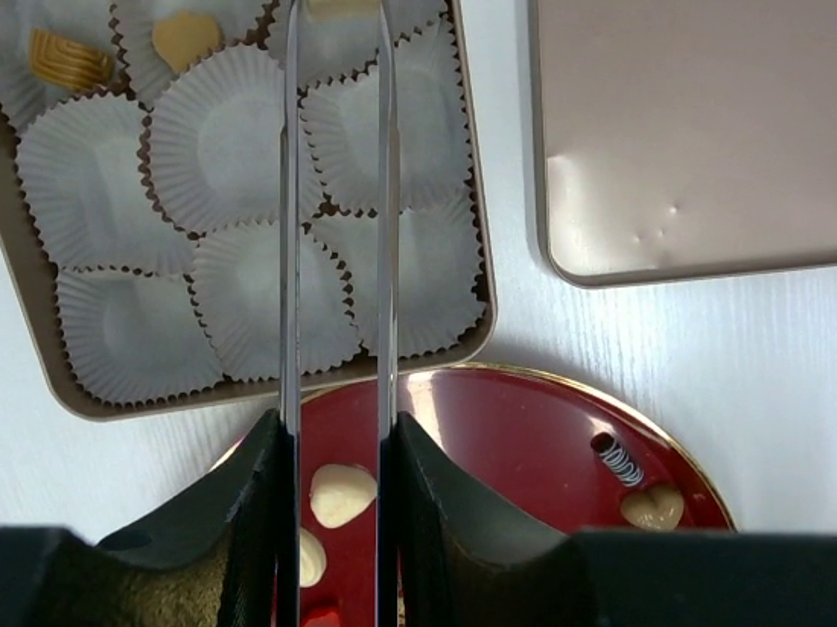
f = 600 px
end effector to the smooth tan chocolate at pixel (186, 38) axial:
0.165 m.
lateral correction for the smooth tan chocolate at pixel (186, 38):
Left 0.061 m.
the ribbed tan chocolate at pixel (72, 58) approach depth from fingertips:
0.160 m.
